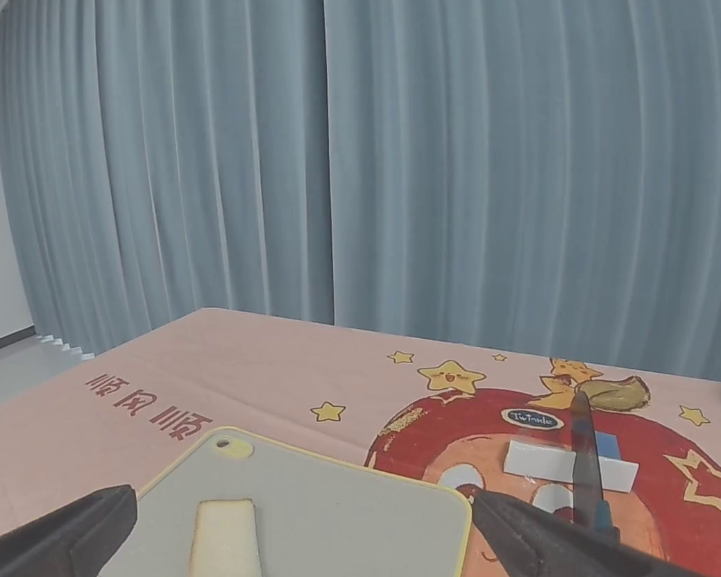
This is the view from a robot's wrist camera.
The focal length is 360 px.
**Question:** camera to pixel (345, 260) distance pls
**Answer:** 42.9 inches

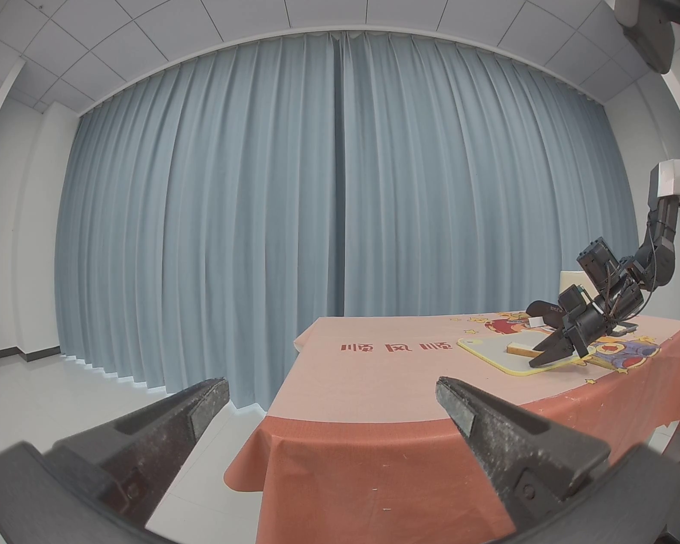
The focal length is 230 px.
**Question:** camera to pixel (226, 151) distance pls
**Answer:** 50.2 inches

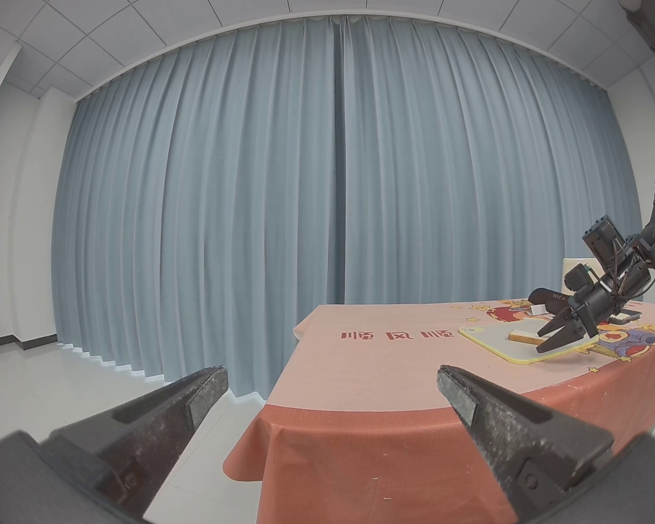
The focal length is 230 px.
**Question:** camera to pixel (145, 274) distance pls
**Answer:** 52.4 inches

